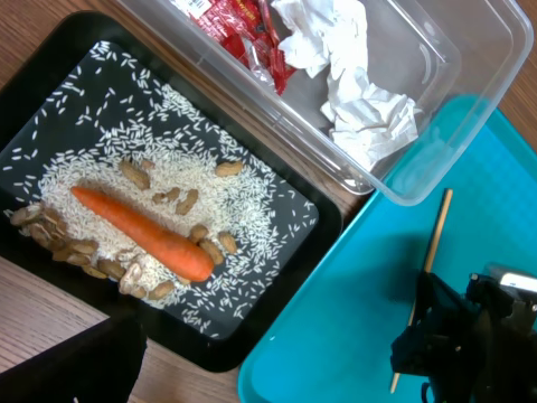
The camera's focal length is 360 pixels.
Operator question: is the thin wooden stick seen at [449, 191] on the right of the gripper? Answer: Yes.
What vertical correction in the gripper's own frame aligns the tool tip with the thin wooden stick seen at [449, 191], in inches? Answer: Down: 3.7 in.
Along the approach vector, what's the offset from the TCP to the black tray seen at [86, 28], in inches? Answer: 9.5 in.
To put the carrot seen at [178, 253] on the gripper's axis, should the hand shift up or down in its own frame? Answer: Down.
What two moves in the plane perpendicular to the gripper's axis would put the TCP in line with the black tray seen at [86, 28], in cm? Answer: Left: 18.1 cm and up: 7.1 cm.
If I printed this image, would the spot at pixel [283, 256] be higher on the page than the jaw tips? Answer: Yes.
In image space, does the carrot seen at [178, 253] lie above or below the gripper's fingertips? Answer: Above.
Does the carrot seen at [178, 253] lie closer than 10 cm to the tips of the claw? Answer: No.
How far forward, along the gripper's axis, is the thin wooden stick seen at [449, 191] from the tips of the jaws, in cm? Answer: 29.8 cm.
